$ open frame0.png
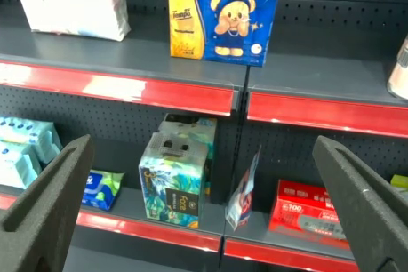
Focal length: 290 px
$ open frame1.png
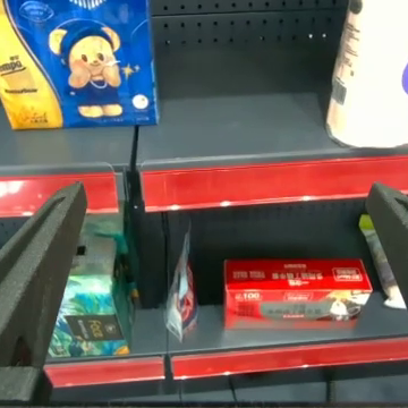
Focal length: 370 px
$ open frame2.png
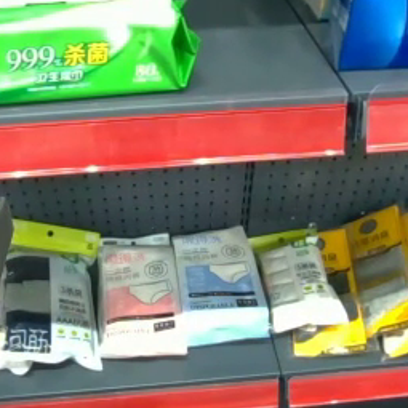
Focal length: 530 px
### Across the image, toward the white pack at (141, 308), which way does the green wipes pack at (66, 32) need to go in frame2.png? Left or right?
right

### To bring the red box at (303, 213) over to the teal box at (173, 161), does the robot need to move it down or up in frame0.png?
up

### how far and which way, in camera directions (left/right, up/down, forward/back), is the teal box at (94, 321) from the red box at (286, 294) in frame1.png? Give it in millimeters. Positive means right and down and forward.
(-293, +28, -54)

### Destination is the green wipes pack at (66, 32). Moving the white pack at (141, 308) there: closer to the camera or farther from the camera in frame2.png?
closer

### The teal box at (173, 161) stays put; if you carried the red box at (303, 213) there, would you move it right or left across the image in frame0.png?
left

